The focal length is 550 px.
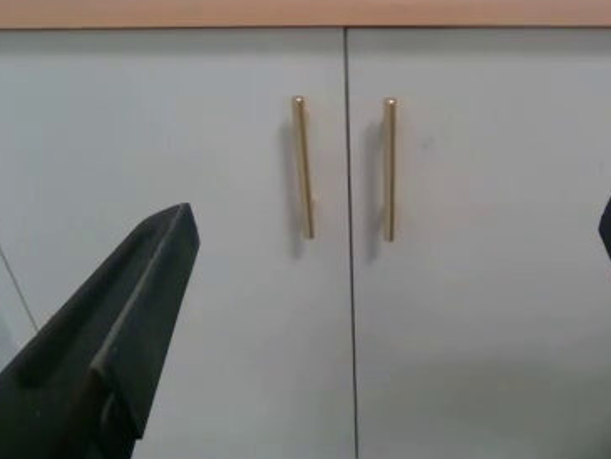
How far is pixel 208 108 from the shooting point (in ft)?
1.702

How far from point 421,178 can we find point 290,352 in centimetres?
28.9

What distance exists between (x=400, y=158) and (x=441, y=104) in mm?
64

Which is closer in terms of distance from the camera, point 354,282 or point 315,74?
point 315,74

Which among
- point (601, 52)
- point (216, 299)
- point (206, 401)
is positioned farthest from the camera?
point (206, 401)

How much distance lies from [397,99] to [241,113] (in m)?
0.144

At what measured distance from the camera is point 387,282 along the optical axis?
23.85 inches

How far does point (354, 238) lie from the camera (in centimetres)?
57.8

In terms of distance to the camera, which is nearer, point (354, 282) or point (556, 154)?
point (556, 154)

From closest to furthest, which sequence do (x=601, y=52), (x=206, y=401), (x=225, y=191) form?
(x=601, y=52)
(x=225, y=191)
(x=206, y=401)

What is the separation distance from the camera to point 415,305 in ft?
2.032

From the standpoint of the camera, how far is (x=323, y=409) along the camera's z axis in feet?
2.433

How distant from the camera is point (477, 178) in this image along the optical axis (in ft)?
1.709

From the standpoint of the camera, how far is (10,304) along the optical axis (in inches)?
27.32

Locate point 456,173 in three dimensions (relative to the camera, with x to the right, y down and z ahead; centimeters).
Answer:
(14.7, -5.4, 52.2)

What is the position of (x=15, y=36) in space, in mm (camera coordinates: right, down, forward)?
(-253, -169, 508)

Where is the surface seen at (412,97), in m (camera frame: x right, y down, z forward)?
(0.096, -0.118, 0.485)

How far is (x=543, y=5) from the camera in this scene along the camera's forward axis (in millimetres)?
423

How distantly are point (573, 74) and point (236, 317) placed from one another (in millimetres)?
446

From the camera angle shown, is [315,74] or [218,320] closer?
[315,74]

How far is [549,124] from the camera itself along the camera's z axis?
482mm

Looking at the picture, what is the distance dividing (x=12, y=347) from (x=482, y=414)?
618 millimetres

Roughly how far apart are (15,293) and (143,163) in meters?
0.264
